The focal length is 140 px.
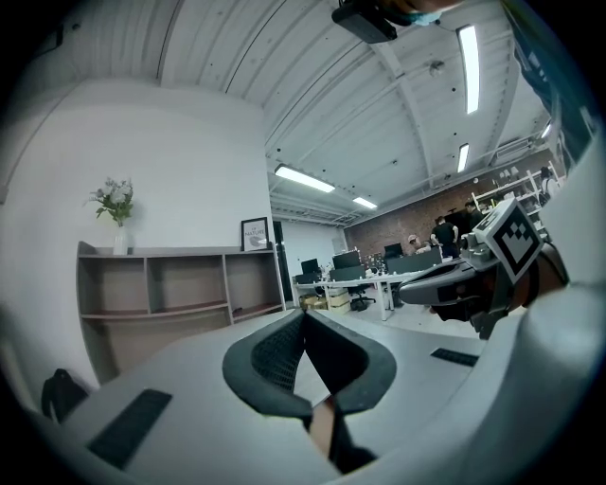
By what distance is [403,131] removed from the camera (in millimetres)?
1908

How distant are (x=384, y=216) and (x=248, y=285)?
17.923 ft

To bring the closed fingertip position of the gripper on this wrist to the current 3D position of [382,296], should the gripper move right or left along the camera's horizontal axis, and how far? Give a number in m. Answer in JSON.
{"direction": "right", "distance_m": 1.451}

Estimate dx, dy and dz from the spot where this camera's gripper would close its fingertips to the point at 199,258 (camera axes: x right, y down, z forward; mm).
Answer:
(-518, 30, 488)

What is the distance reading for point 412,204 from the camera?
4396 mm

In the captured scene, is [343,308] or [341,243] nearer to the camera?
[343,308]

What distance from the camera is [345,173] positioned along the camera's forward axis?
303.3cm

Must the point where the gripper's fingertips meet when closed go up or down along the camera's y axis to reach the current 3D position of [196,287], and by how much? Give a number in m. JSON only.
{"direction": "down", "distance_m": 0.185}

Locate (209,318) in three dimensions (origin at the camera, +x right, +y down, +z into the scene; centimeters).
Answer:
(-48.9, 40.1, 60.3)

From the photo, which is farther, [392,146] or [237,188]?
[392,146]

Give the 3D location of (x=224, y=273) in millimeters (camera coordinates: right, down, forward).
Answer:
(-376, 153, 614)

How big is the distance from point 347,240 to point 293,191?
338.6 cm

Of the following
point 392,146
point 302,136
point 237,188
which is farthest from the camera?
point 392,146

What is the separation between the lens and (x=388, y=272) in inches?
90.10

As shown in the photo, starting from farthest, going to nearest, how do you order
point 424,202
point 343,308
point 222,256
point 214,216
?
point 424,202, point 343,308, point 214,216, point 222,256

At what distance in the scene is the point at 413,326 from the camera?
1761 mm

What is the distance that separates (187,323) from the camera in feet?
1.721

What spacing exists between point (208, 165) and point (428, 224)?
596.4cm

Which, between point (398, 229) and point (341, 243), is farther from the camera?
point (341, 243)

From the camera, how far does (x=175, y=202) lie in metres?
0.617

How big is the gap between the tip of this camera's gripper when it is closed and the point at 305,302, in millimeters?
3702

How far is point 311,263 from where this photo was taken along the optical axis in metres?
3.788

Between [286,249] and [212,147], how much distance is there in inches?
138.59

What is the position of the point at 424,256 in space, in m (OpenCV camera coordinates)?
(1.912, 0.244, 1.885)

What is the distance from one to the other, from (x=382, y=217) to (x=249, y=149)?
17.093ft

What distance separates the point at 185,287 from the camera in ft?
1.880

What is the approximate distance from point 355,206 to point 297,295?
136.20 inches
